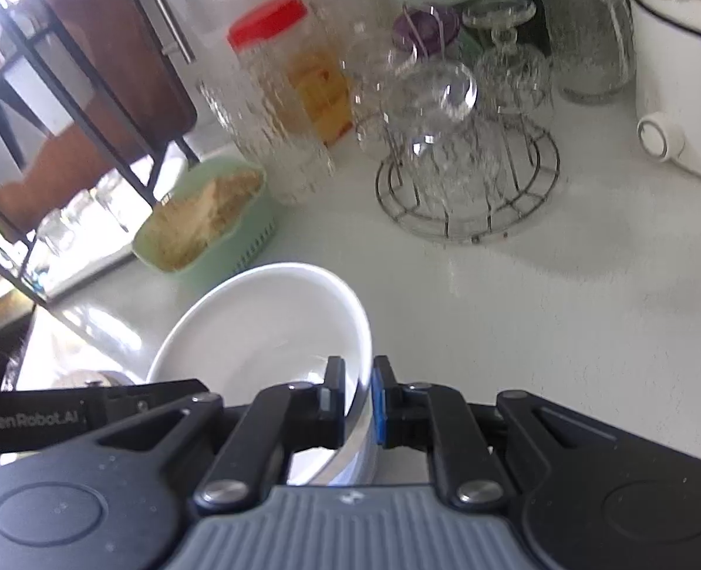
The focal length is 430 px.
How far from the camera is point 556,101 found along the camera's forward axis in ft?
1.242

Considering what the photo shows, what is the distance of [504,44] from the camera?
292 millimetres

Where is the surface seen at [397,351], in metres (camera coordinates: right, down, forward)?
(0.033, 0.047, 0.301)

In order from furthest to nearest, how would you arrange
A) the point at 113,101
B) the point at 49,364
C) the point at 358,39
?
the point at 49,364 > the point at 113,101 > the point at 358,39

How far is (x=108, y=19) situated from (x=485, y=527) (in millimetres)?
547

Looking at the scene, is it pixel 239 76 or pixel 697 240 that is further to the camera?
pixel 239 76

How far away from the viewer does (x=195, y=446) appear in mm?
73

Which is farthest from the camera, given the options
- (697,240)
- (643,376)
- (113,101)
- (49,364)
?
(49,364)

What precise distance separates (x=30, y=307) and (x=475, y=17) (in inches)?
29.46

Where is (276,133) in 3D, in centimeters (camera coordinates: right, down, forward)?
(-7.2, -14.5, 39.3)

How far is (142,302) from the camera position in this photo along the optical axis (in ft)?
1.473

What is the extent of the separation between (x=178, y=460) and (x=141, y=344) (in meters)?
0.397

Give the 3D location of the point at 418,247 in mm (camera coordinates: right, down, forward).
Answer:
(55, -30, 346)

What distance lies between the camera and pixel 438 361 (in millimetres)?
285

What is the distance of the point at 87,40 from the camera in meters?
0.375

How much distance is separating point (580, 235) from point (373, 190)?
0.648 ft

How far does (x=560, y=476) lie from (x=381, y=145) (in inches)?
16.62

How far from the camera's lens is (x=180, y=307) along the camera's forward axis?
0.418 meters

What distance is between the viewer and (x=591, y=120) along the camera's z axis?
348 millimetres

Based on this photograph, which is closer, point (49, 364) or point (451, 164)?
point (451, 164)

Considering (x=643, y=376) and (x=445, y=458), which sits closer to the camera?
(x=445, y=458)

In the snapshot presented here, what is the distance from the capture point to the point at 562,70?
35.2 cm

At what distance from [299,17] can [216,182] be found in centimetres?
20.5
